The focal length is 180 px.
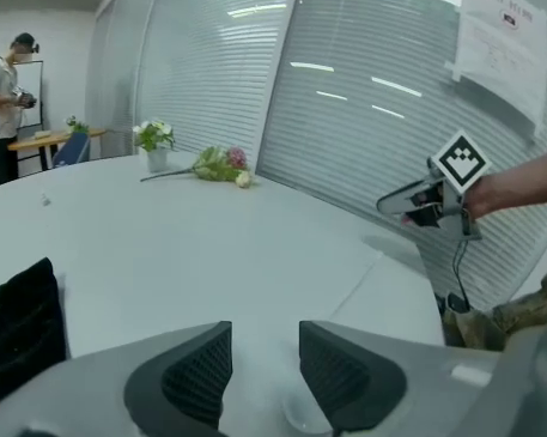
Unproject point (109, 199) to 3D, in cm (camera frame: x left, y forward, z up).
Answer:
(33.2, 29.1, 4.5)

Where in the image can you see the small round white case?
(303, 412)

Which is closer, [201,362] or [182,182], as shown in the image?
[201,362]

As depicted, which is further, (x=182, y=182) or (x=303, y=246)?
(x=182, y=182)

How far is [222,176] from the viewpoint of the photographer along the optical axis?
510mm

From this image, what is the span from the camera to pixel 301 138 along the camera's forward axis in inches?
23.33

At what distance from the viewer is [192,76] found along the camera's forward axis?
702 millimetres

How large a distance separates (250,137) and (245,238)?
509 mm

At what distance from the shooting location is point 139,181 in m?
0.40

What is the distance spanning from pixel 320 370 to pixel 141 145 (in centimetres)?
58.0

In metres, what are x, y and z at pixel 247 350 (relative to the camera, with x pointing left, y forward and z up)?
(0.023, 0.137, -0.118)

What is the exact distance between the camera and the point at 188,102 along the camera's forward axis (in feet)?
2.50

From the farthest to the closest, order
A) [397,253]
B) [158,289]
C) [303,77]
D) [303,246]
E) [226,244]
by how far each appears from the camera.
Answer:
[303,77]
[397,253]
[303,246]
[226,244]
[158,289]

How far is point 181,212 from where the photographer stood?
31.4 cm

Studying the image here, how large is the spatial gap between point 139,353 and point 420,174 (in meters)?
0.65

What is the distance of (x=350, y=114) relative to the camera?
0.49 metres

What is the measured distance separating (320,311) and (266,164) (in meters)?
0.59

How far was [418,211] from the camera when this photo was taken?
0.26 meters
